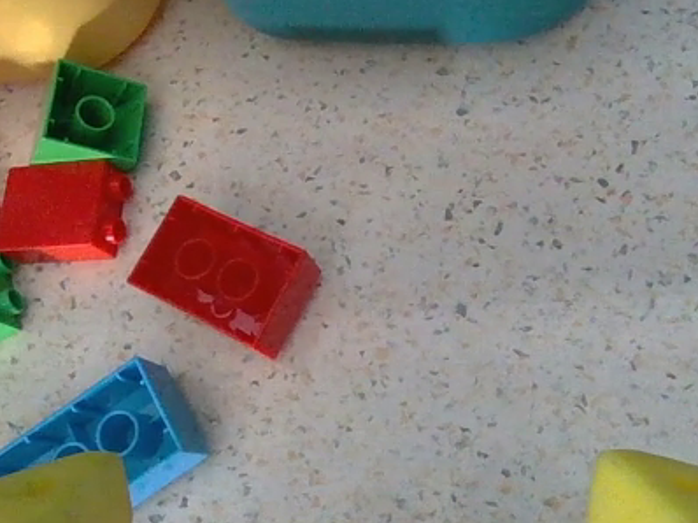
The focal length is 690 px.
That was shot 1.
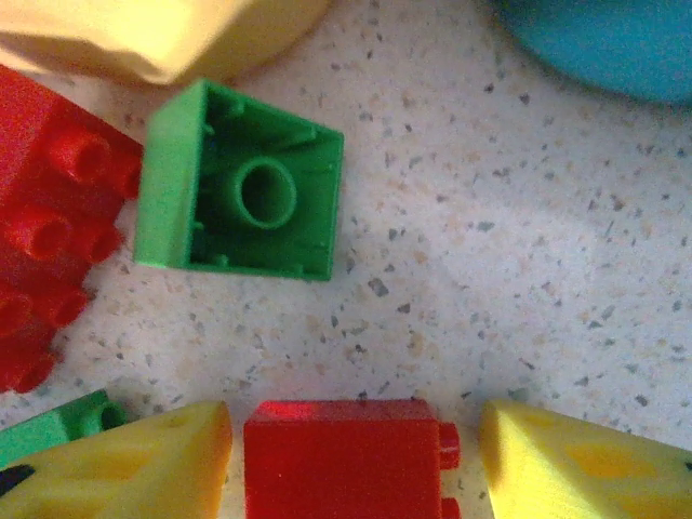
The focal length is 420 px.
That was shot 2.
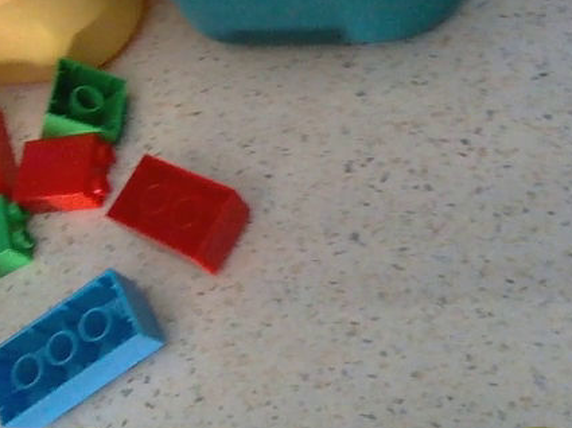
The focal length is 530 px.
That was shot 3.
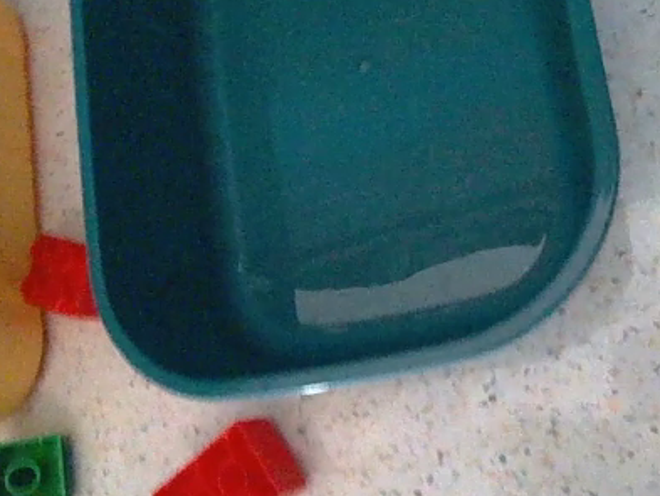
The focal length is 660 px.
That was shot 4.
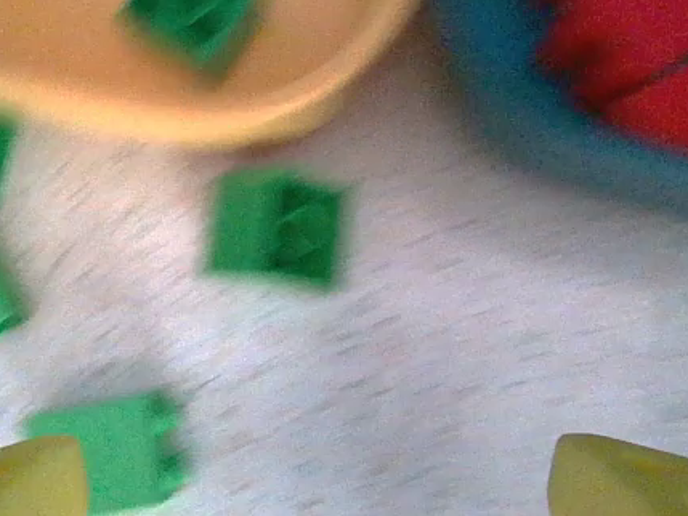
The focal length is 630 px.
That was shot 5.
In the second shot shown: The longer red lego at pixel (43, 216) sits 0.075 m from the camera.
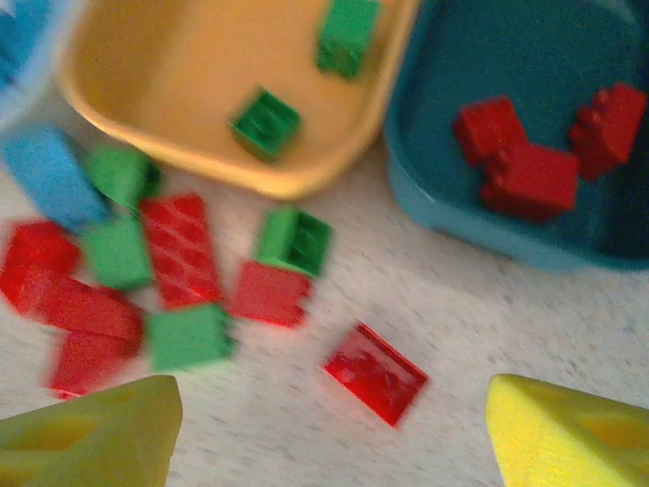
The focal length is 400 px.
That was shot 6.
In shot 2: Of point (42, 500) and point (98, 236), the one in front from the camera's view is point (42, 500).
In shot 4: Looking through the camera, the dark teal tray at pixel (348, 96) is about 0.260 m away.
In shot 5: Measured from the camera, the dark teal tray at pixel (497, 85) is 0.138 m away.
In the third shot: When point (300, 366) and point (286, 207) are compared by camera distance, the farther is point (286, 207).
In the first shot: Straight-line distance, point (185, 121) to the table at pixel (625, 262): 0.158 m.
